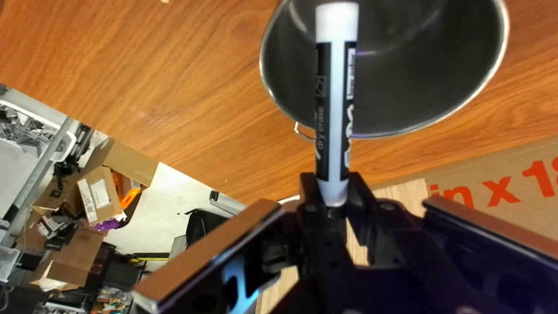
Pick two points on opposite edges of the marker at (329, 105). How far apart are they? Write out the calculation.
Physical size ≈ 1.6 cm
Opposite edges: (316, 105), (353, 105)
Size in pixels = 353 - 316 = 37 px
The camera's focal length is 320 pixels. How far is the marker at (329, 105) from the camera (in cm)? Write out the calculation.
Depth = focal length · physical size / size in pixels = 320 · 1.6 / 37 = 13.8 cm
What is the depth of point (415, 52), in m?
0.187
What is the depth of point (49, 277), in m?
2.257
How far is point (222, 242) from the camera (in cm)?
10.5
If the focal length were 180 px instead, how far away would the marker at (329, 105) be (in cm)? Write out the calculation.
Depth = focal length · physical size / size in pixels = 180 · 1.6 / 37 = 7.8 cm
